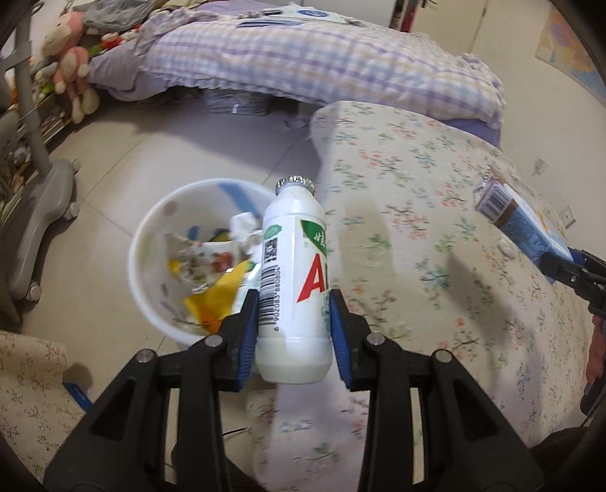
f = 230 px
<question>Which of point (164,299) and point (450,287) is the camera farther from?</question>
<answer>point (164,299)</answer>
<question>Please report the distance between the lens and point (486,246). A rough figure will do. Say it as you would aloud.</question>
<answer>nine inches</answer>
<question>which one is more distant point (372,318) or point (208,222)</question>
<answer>point (208,222)</answer>
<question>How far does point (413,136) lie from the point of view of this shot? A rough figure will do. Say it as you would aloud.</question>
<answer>thirteen inches</answer>
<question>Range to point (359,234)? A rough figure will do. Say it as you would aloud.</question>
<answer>nine inches</answer>
